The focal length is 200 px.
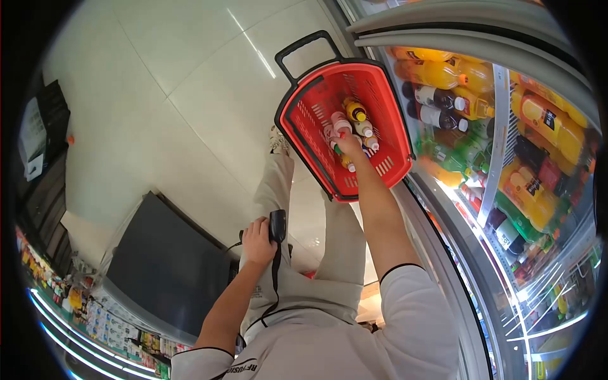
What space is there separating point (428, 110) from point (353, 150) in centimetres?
33.5

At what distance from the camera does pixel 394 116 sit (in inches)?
20.17

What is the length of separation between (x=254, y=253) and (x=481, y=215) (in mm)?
780

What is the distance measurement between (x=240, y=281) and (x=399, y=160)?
0.650 m

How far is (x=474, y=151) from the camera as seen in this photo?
0.506m

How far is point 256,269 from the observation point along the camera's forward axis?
46.9cm

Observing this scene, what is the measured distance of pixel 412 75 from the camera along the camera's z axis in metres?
0.468

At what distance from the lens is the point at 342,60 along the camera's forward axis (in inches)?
15.89

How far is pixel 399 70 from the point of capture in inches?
20.25

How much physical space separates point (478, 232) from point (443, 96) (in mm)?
537

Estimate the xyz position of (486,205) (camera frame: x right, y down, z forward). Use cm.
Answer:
(59.2, 3.9, 45.8)

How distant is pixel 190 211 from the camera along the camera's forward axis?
1133 millimetres

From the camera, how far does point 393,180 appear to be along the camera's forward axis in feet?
2.243

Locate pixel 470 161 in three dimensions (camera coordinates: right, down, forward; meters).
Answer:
(0.571, -0.113, 0.519)

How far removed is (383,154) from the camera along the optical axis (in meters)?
0.737

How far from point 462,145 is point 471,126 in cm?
8.9

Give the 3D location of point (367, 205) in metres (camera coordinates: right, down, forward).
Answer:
(0.122, 0.025, 0.412)
